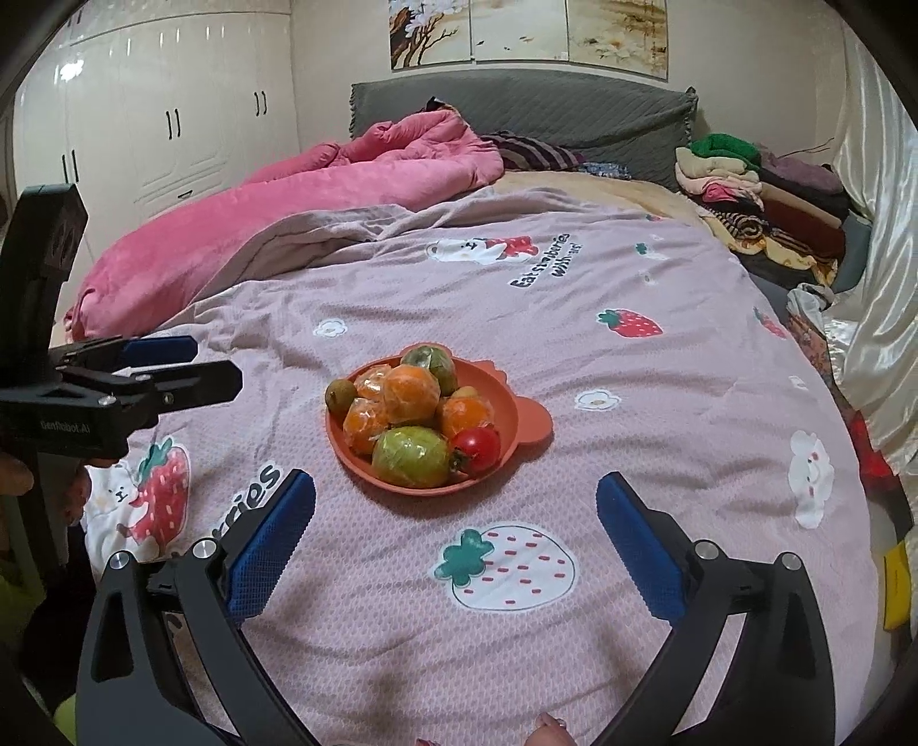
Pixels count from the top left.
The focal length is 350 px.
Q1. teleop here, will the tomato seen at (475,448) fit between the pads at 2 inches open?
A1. yes

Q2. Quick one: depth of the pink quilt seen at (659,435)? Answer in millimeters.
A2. 218 millimeters

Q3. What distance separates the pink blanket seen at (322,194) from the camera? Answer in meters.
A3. 0.550 meters

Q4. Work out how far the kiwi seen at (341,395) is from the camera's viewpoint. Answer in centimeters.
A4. 24.6 centimeters

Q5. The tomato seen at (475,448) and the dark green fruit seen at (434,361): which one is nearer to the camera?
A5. the tomato

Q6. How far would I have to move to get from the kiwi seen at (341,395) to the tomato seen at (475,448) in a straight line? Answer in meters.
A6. 0.111 meters

